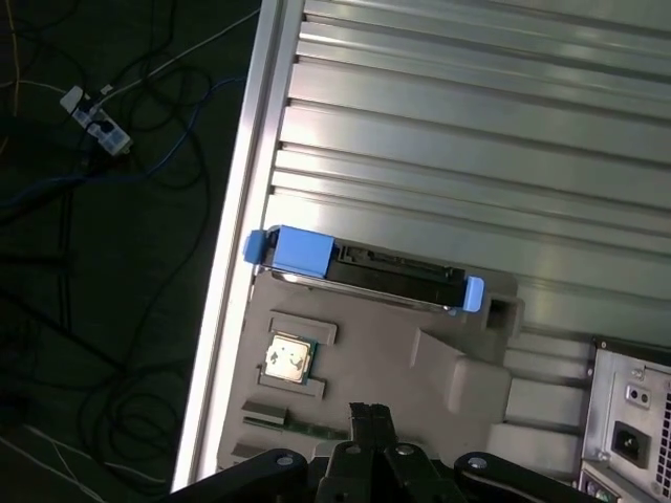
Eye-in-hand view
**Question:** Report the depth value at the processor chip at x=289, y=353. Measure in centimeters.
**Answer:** Roughly 33.3 cm from the viewpoint.

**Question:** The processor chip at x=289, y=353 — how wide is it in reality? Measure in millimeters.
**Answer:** I'd put it at 36 mm.

